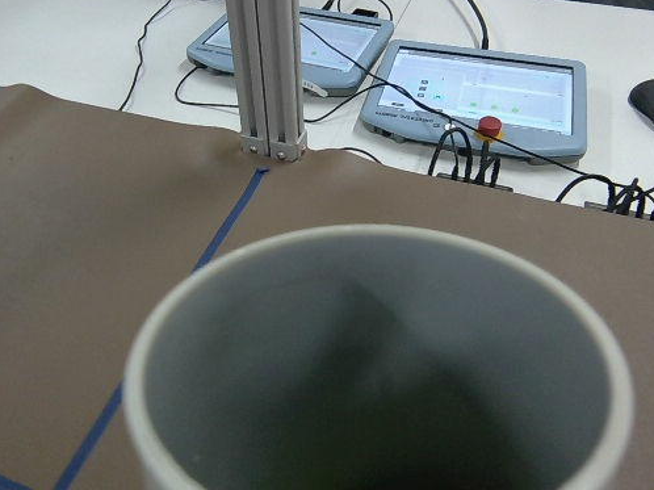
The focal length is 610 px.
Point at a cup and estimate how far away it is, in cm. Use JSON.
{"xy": [352, 357], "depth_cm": 15.5}
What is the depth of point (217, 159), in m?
0.660
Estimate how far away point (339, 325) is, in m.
0.150
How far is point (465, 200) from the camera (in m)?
0.601
